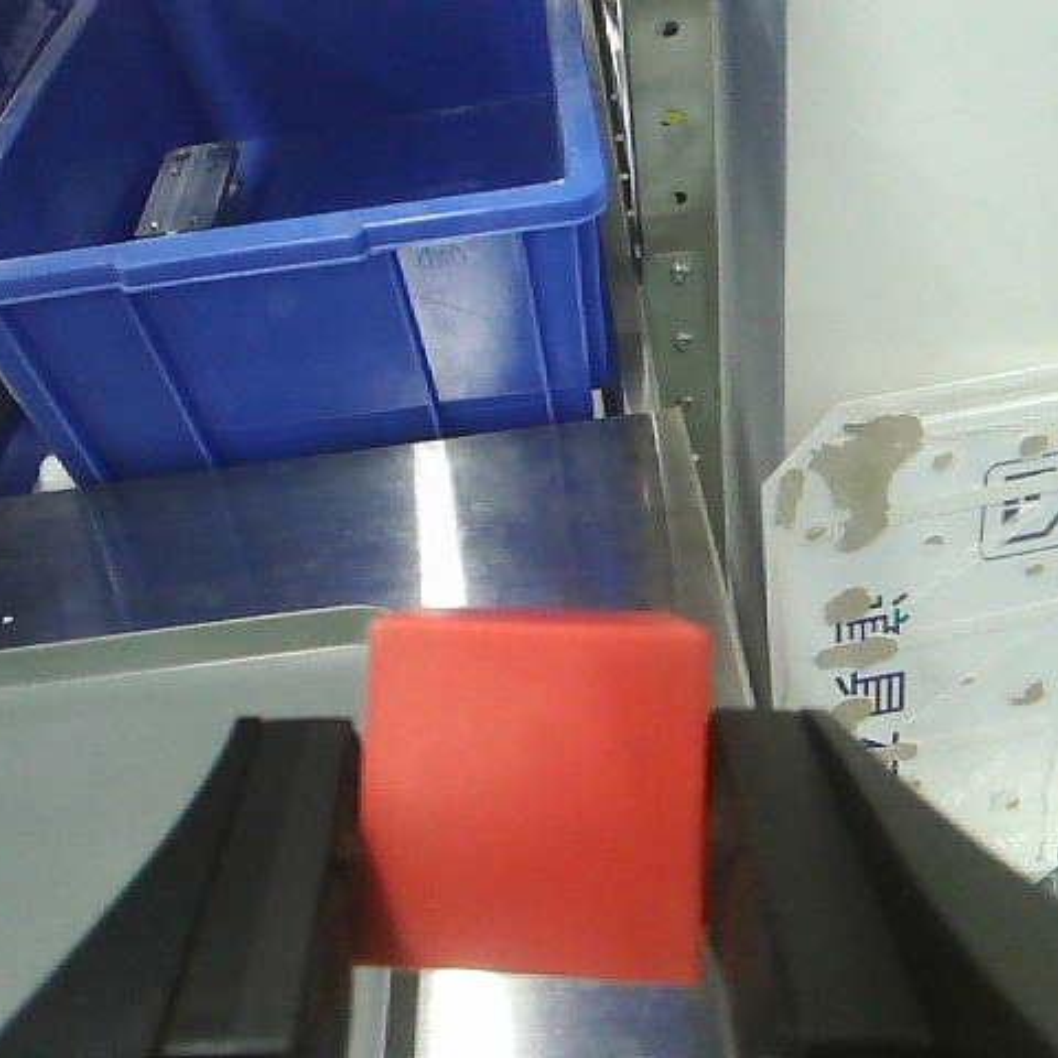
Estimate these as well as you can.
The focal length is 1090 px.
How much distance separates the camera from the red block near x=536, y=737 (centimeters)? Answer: Approximately 10.4 centimeters.
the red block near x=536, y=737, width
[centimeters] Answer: It measures about 3.3 centimeters.
